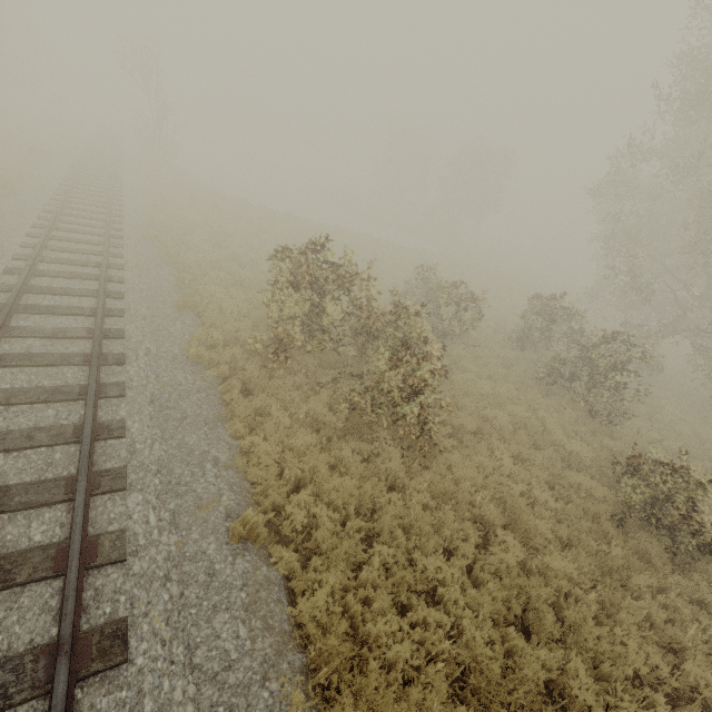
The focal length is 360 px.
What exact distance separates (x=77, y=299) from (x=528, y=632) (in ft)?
37.5

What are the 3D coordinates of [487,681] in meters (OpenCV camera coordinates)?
(1.64, 4.05, 4.43)

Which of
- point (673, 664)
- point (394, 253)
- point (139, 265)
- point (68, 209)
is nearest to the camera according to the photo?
point (673, 664)

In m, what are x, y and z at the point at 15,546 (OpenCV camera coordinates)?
(-3.83, 2.14, 3.99)

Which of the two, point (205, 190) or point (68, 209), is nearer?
point (68, 209)

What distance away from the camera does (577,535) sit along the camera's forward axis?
7.28 meters

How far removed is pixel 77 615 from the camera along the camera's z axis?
357cm

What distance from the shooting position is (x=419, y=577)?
221 inches

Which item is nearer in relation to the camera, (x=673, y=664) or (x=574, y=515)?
(x=673, y=664)

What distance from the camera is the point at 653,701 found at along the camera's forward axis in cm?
498

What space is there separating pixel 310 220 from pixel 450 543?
88.7 feet

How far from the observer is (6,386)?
5.84 metres

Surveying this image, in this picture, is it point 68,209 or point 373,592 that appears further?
point 68,209

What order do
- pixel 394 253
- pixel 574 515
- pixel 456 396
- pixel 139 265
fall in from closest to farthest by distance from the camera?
pixel 574 515 → pixel 456 396 → pixel 139 265 → pixel 394 253

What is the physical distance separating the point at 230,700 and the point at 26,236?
44.1 ft

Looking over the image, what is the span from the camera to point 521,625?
5566 mm

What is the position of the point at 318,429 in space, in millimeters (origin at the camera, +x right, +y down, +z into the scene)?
(-852, 1692, 8141)

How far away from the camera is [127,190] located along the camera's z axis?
19.2 metres

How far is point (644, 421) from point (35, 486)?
1672 centimetres

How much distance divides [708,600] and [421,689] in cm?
600

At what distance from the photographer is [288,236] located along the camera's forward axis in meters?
21.7

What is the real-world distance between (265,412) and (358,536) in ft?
11.5
